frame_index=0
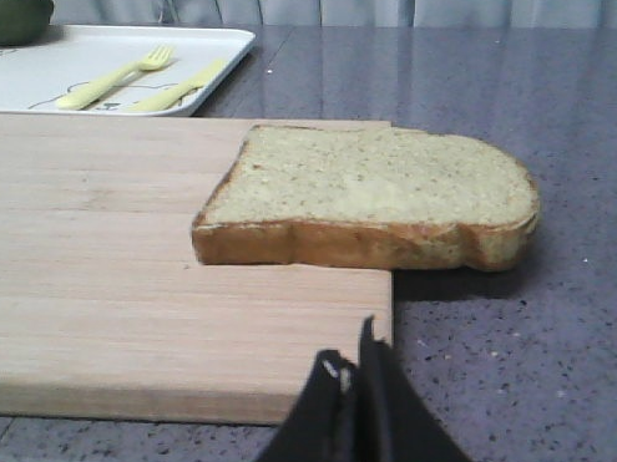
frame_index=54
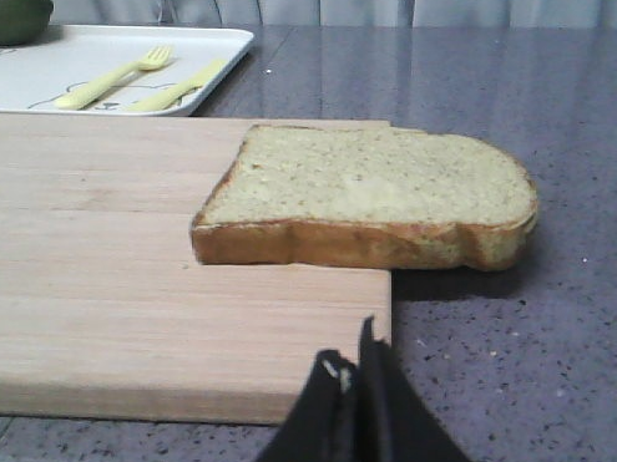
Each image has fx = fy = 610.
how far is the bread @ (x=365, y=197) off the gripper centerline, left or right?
Right by 5 mm.
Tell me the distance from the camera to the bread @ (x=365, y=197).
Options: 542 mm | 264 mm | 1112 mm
264 mm
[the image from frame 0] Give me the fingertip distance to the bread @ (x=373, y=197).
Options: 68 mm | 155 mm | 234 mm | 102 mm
155 mm
